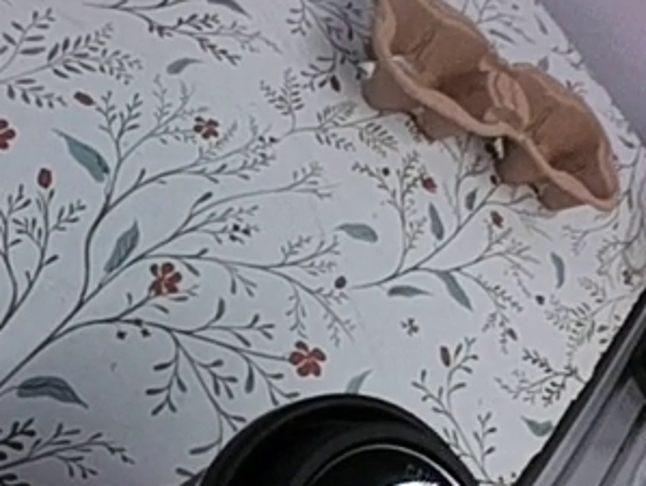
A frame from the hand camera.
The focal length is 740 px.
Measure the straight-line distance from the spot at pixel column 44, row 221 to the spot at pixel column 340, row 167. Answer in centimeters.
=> 16.8
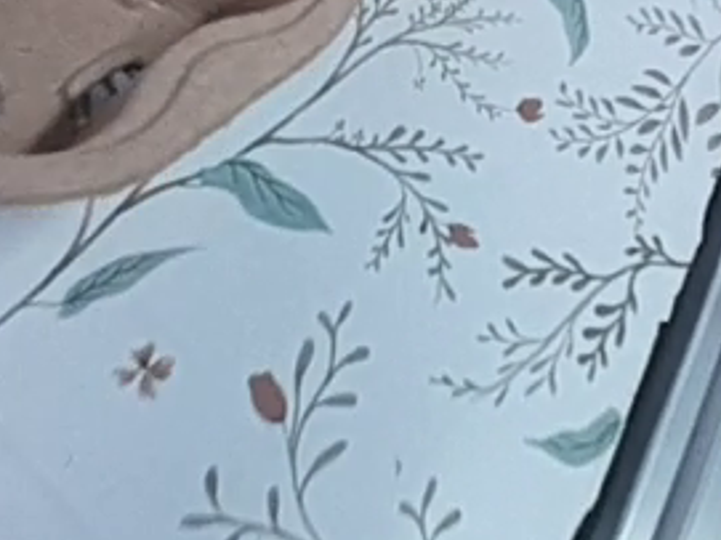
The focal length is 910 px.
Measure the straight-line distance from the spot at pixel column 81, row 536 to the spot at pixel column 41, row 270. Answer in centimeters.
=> 5.2
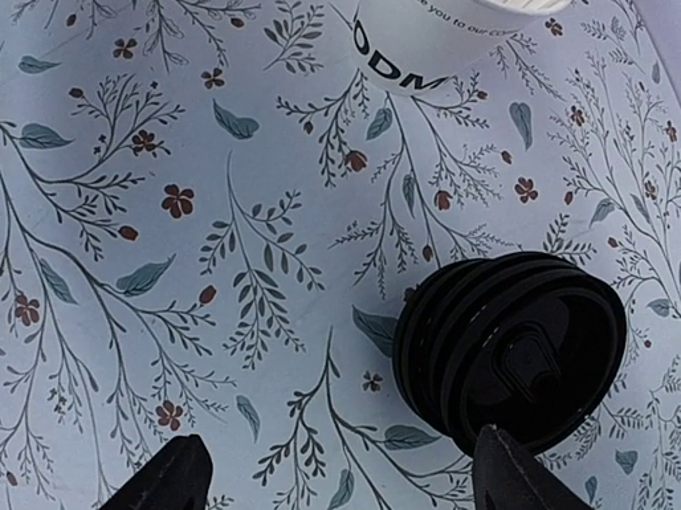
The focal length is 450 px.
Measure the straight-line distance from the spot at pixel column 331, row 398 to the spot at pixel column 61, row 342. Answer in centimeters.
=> 13.7
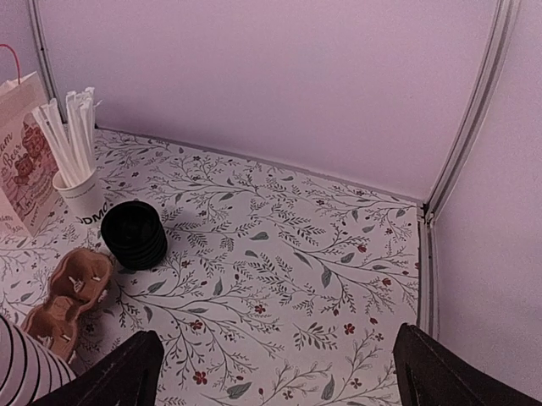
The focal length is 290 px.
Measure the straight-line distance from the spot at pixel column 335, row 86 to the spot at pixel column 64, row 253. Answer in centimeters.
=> 58.6
